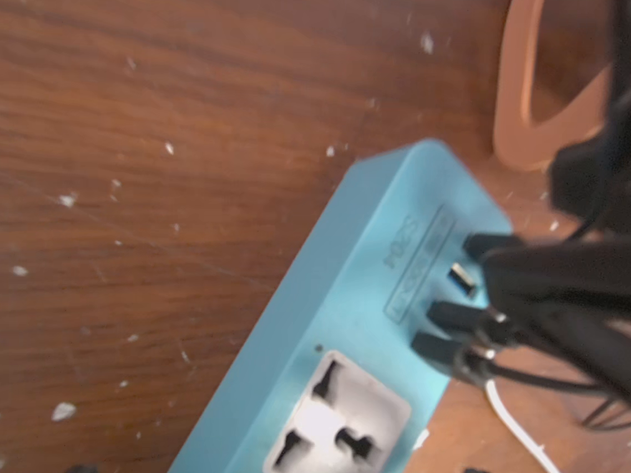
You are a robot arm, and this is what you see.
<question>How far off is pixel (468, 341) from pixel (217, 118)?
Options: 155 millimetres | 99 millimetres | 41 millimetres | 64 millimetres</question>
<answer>99 millimetres</answer>
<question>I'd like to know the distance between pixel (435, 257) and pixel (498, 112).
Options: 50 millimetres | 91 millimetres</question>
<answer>91 millimetres</answer>
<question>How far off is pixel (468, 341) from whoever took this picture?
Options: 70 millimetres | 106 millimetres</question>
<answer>106 millimetres</answer>
